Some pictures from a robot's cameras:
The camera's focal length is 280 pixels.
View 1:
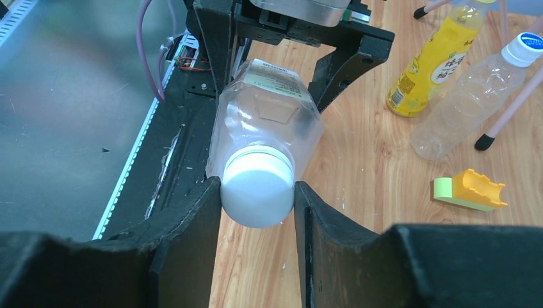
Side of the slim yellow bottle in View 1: right.
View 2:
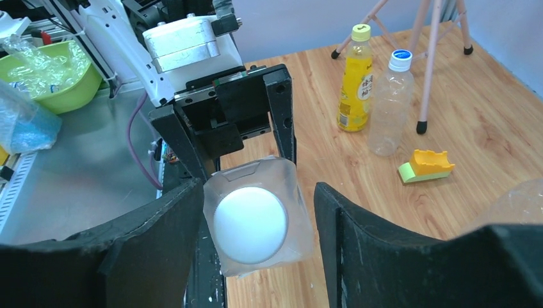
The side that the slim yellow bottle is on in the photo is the right.
